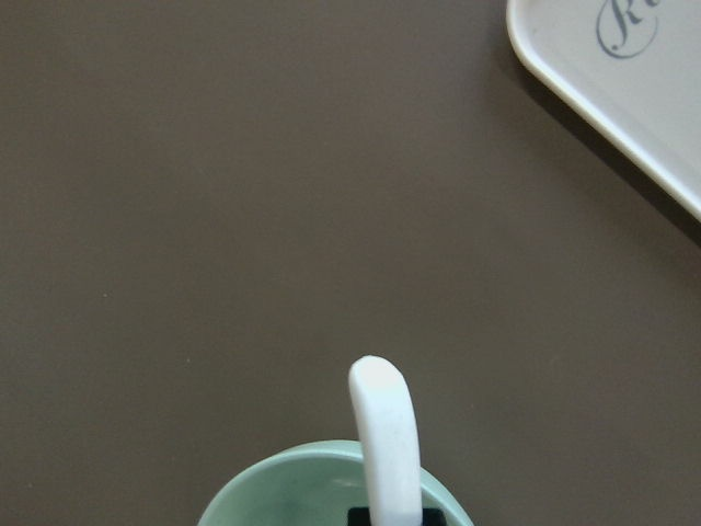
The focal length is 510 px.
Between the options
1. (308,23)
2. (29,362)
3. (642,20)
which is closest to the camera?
(642,20)

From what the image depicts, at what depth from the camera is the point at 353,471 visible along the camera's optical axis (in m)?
0.233

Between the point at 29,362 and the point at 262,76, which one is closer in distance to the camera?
the point at 262,76

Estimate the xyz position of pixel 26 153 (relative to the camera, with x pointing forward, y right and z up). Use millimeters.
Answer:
(298, -192, 63)

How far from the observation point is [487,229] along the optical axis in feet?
0.778

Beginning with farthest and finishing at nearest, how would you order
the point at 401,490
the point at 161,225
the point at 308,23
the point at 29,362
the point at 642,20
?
the point at 29,362
the point at 161,225
the point at 308,23
the point at 642,20
the point at 401,490

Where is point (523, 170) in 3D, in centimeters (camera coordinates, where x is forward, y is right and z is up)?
(23.3, 7.9, 4.2)

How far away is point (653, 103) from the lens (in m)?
0.216

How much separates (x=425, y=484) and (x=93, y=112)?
26.2 centimetres

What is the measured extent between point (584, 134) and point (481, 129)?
0.147 ft

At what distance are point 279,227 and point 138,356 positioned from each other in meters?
0.111

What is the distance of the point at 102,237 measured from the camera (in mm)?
287

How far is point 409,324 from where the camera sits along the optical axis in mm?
247

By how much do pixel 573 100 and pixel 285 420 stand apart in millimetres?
204

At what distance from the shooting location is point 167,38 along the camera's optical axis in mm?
274

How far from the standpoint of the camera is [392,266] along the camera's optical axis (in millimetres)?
249

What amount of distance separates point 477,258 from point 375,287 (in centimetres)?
5.1

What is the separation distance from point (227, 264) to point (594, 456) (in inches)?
7.88

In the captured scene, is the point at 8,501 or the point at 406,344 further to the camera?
the point at 8,501

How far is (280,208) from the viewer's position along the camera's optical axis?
0.262 metres

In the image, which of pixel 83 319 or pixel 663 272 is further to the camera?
pixel 83 319

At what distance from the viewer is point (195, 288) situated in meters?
0.275

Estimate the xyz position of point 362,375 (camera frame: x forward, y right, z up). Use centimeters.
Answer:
(14.4, 0.3, -3.2)
